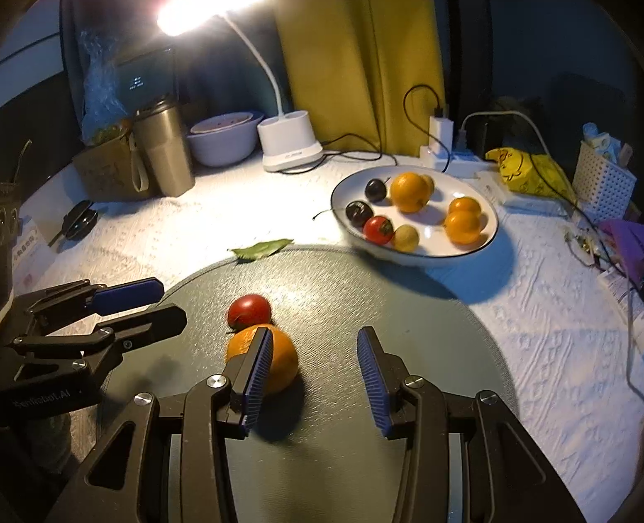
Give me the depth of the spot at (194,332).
around 18.3 centimetres
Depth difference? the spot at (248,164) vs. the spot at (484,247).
around 24.4 centimetres
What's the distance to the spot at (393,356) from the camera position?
around 9.4 centimetres
